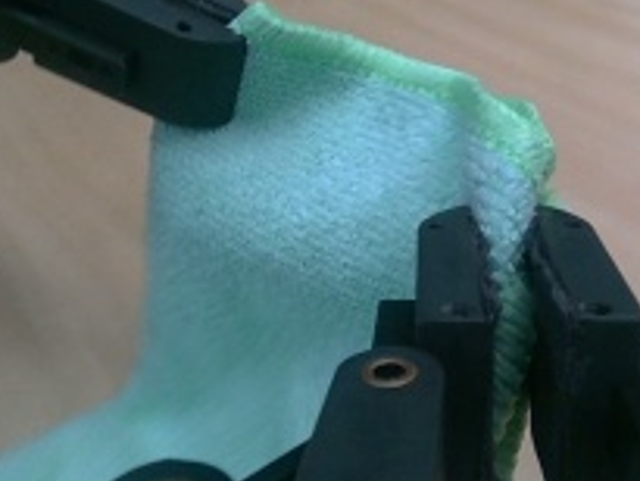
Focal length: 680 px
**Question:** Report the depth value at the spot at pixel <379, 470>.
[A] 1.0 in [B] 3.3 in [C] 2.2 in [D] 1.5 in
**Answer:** C

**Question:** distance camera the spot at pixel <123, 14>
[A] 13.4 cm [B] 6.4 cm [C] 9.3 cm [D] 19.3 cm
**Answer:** A

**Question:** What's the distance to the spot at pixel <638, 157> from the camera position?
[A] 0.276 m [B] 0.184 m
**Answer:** A

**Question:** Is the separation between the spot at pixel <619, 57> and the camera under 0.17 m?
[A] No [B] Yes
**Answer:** A

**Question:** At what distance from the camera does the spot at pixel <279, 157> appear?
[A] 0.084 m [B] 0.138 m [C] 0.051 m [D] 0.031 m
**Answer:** B

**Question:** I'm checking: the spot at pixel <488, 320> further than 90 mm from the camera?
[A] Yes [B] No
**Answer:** B

